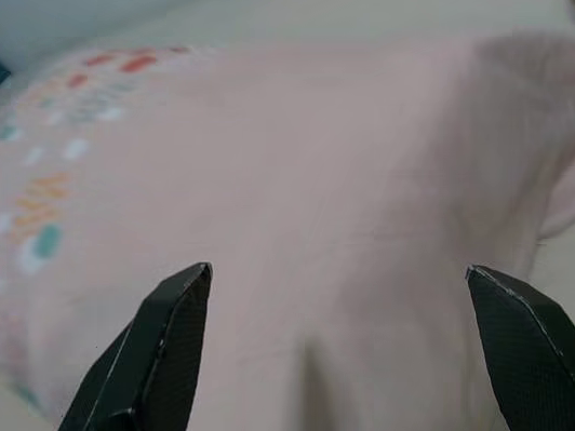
(1) What's the straight distance from the surface at (374,379) over to the surface at (462,368)? No need to be exact.
Solution: 48 mm
(2) Which is at a greater distance from the camera, the surface at (209,124) or the surface at (462,368)?
Solution: the surface at (209,124)
(3) Between the surface at (285,75) and the surface at (374,379), what's closest to the camera?
Solution: the surface at (374,379)
(4) Need depth of the surface at (571,244) from the camera. No need to be exact.
Solution: 287 mm
(5) Tell me which of the surface at (497,395) and the surface at (69,94) is more distant from the lens.
Solution: the surface at (69,94)
(6) I want to know how far the surface at (571,244) is from the surface at (209,124). No need to be exact.
Solution: 252 mm
